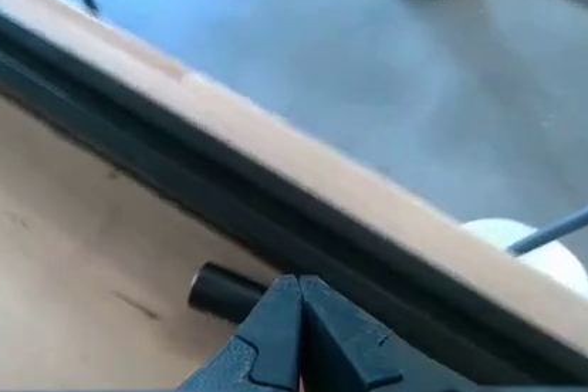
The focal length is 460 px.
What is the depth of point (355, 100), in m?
1.156
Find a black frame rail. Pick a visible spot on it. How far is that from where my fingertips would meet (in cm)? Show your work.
Where the fingertips would meet: pixel (303, 294), depth ≈ 10.9 cm
Black frame rail: pixel (289, 227), depth ≈ 12.4 cm
Forward = object depth − fingertip depth = 12.4 − 10.9 = 1.5 cm
Right of the fingertips ≈ -0.2 cm
Down from the fingertips ≈ -1.5 cm
Straight-line distance = √(forward² + right² + down²) = √(1.5² + (-0.2)² + (-1.5)²) = 2.1 cm
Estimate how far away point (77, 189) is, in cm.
14.3
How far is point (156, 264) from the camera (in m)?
0.136
